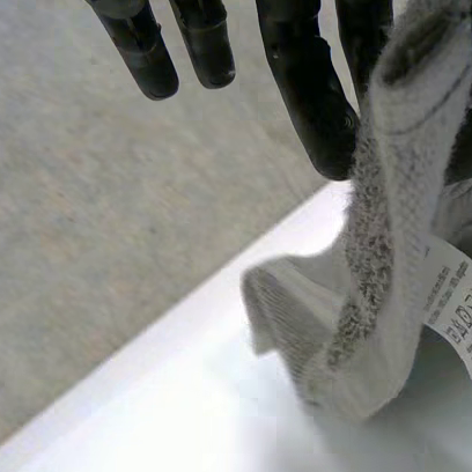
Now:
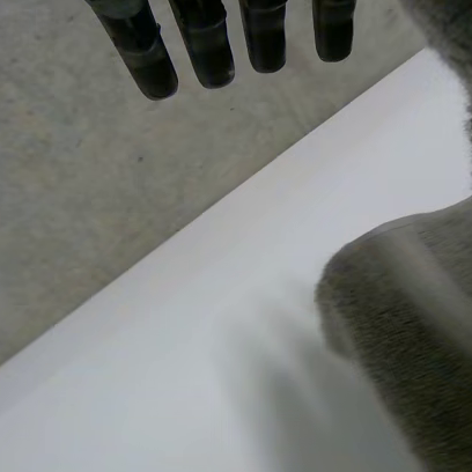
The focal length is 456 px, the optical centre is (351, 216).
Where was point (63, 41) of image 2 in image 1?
[90, 132]
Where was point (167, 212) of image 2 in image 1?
[176, 278]
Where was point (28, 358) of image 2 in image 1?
[44, 421]
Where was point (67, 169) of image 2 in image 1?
[88, 242]
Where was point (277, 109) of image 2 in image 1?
[274, 182]
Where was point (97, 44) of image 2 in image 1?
[119, 134]
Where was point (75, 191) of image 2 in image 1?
[94, 262]
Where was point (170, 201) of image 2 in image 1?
[179, 269]
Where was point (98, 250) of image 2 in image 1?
[113, 316]
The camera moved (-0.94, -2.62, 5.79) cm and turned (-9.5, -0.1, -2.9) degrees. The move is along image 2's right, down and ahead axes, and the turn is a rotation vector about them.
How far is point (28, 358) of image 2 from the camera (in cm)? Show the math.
In image 1: (44, 421)
Lens distortion: small
Without the rotation = (44, 421) rotated by (9.5, 0.1, 2.9) degrees = (54, 321)
Parallax in y = 321 - 358 = -37 px
Pixels from centre = 321 - 216 = 105 px
Depth = (focal length * move down - pixels from centre * move ahead) / parallax = (456 * (-2.62) - 105 * 5.79) / (-37) = (-1194.72 - 607.95) / (-37) = -1802.67 / (-37) = 48.7 cm
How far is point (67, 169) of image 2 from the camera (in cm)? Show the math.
In image 1: (88, 242)
Lens distortion: small
Without the rotation = (88, 242) rotated by (9.5, 0.1, 2.9) degrees = (88, 153)
Parallax in x = 88 - 67 = 21 px
Pixels from centre = 88 - 351 = -263 px
Depth = (focal length * move right - pixels from centre * move ahead) / parallax = (456 * (-0.94) - (-263) * 5.79) / 21 = (-428.64 - (-1522.77)) / 21 = 1094.13 / 21 = 52.1 cm
